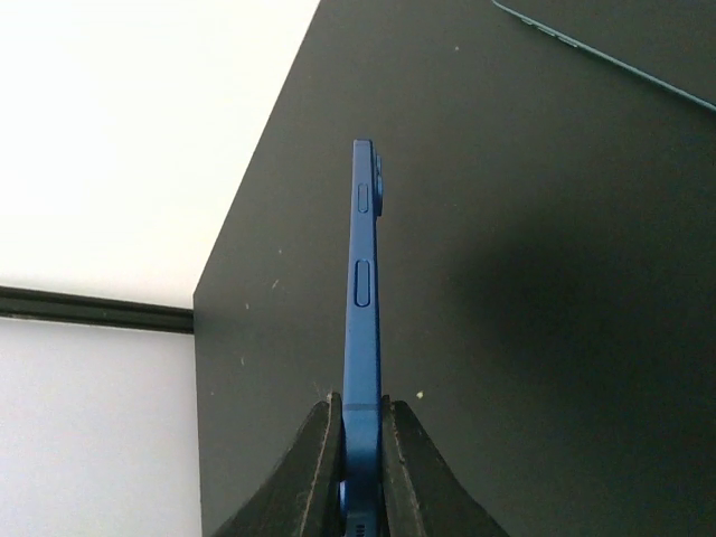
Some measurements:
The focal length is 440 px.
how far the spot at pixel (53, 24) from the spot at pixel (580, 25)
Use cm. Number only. 44.7
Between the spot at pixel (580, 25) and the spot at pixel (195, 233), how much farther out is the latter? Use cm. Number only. 43.7
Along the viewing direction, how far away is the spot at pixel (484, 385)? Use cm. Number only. 18.5
